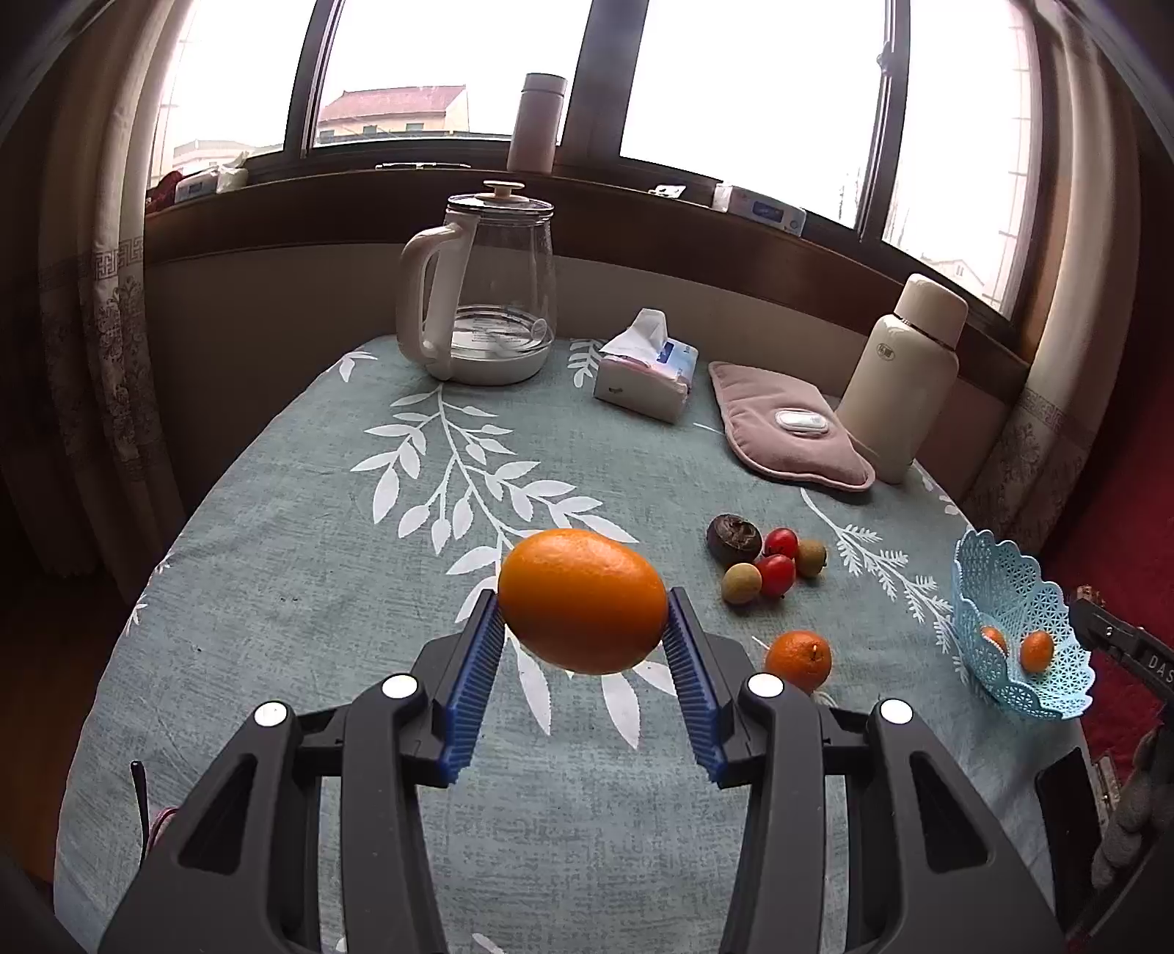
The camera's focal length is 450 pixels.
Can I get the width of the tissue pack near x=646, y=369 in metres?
About 0.098 m.

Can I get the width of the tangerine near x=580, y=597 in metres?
About 0.044 m.

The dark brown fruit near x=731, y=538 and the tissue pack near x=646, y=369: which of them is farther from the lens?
The tissue pack, it's more distant.

